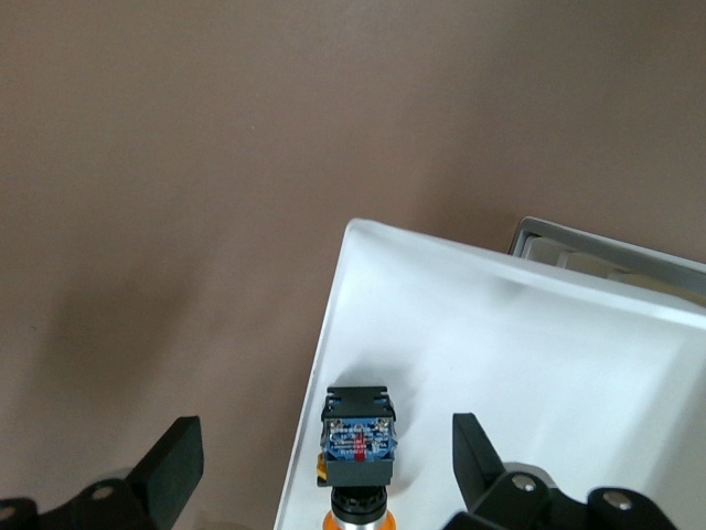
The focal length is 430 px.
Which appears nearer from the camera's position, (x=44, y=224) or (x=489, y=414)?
(x=489, y=414)

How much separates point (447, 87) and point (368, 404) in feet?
0.969

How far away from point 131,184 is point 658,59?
1.631 feet

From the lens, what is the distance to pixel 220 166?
1.296 ft

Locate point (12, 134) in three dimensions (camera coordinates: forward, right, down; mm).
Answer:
(381, -309, -119)

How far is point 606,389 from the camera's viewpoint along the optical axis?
24.0 centimetres

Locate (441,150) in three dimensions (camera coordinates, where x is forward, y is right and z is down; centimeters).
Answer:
(40.0, 8.1, -10.9)

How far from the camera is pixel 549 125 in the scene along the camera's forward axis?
0.397 metres

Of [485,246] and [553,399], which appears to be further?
[485,246]

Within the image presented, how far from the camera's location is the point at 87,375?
0.446 m

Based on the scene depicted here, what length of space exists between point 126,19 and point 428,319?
0.360 m

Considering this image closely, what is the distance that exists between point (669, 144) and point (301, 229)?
362 millimetres

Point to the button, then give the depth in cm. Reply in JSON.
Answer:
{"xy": [357, 440], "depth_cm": 21.0}

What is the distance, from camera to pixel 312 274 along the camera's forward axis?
426 mm

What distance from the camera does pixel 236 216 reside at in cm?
40.8

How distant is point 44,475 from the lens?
0.477 m

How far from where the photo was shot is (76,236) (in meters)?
0.408

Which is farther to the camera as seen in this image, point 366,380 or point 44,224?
point 44,224
